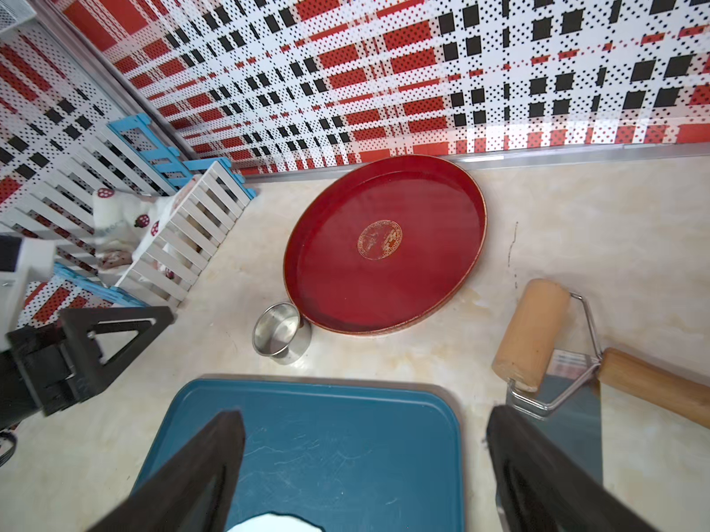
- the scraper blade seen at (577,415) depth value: 25.5 centimetres.
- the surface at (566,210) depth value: 36.2 centimetres.
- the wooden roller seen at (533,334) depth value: 26.9 centimetres.
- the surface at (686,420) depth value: 22.7 centimetres.
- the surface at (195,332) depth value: 50.0 centimetres.
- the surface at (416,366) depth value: 33.1 centimetres.
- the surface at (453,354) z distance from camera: 32.3 centimetres.
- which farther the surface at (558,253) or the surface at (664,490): The surface at (558,253).
